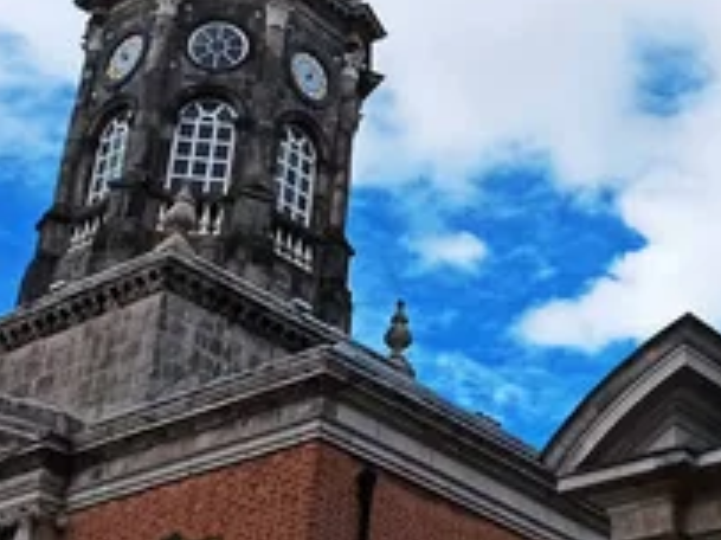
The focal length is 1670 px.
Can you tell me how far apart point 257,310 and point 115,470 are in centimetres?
590

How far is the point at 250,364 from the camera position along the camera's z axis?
25.1 metres

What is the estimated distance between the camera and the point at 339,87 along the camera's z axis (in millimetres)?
30345

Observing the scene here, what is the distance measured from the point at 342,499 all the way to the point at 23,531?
167 inches

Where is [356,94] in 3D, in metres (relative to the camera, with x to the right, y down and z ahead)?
(-0.06, -3.23, 30.70)

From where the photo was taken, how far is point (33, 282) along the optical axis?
28540 millimetres

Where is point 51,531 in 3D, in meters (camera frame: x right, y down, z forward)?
(-3.55, 3.02, 20.14)

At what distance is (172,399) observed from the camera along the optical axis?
19.6 meters

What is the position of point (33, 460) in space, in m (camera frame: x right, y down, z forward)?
(-3.81, 2.22, 20.43)

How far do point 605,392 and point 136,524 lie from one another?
288 inches

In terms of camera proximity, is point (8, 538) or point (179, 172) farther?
point (179, 172)

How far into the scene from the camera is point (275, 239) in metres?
27.9

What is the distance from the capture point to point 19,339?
26.0 m

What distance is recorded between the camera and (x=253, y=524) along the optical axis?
59.2 ft

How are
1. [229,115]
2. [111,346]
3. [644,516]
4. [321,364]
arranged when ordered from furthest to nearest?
[229,115] > [111,346] > [321,364] > [644,516]

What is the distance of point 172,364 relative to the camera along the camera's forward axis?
926 inches

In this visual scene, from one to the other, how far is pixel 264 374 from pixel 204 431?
1.11 meters

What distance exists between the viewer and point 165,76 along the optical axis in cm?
2884

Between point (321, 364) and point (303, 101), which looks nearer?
point (321, 364)

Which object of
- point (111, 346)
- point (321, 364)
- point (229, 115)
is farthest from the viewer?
point (229, 115)

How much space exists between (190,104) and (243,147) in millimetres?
1352

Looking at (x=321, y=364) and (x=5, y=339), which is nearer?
(x=321, y=364)

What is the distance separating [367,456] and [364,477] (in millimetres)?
266
